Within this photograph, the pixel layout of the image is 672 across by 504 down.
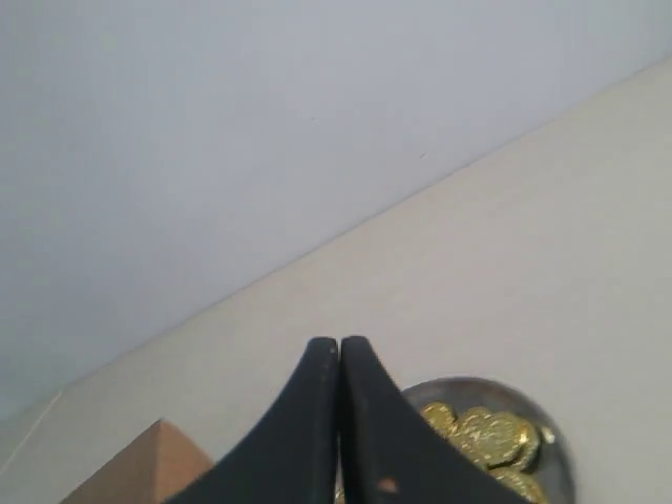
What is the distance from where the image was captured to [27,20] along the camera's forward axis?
625 millimetres

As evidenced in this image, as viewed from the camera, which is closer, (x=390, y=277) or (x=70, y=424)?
(x=390, y=277)

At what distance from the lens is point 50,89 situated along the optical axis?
2.205 ft

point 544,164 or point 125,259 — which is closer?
point 544,164

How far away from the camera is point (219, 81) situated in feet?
2.104

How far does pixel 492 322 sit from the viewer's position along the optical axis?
0.431 m

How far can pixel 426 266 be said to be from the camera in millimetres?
562

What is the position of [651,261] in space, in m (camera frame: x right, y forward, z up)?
(0.230, 0.380, -0.021)

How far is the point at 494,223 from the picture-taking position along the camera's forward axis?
54.7 centimetres

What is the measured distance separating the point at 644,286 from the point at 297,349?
0.356 m

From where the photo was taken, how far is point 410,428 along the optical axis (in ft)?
0.258

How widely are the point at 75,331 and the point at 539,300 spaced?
0.800 m

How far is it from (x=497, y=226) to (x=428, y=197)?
6.29 inches

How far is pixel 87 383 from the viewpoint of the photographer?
0.968 meters

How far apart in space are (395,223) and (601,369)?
38.0 centimetres

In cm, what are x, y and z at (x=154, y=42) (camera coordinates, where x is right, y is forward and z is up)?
(-21.4, 62.3, 22.8)

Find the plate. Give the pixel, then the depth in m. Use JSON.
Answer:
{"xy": [557, 446], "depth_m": 0.305}
